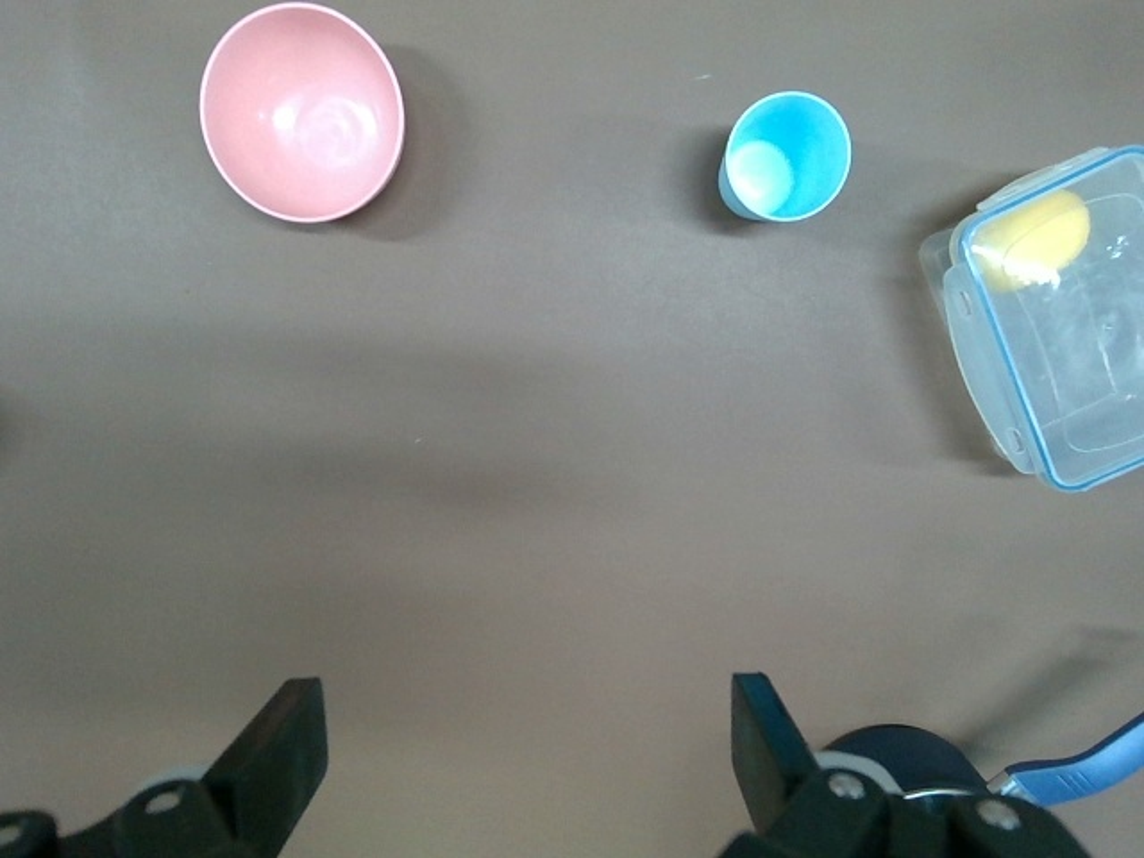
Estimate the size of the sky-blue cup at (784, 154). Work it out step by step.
Real size ~ 8.3 cm
Opposite edges: (784, 93), (784, 220)
Apparent size = 220 - 93 = 127 px
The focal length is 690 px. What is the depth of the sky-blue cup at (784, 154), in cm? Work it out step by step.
Depth = focal length * real size / apparent size = 690 * 8.3 / 127 = 45.1 cm
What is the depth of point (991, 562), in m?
0.553
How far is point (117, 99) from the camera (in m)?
0.496
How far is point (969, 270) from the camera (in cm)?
44.2
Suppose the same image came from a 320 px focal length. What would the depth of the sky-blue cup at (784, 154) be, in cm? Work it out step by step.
Depth = focal length * real size / apparent size = 320 * 8.3 / 127 = 20.9 cm
